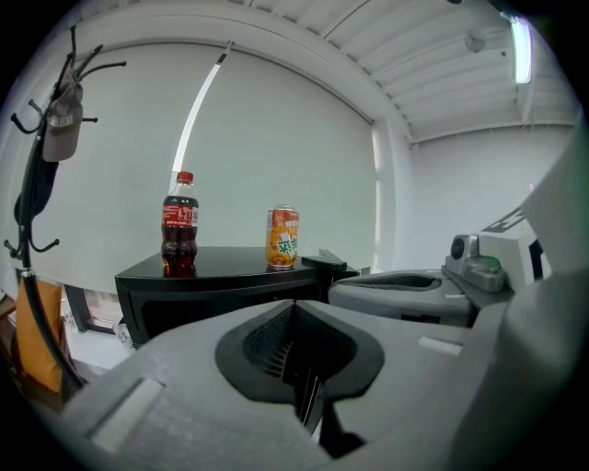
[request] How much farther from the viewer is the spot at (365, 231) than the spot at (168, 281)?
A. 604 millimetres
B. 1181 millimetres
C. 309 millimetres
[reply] B. 1181 millimetres
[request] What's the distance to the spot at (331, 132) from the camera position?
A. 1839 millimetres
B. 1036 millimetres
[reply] B. 1036 millimetres
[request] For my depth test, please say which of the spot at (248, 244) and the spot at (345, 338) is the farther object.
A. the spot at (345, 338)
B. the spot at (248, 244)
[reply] B. the spot at (248, 244)
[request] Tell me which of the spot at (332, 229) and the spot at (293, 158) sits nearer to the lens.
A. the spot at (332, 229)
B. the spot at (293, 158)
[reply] B. the spot at (293, 158)
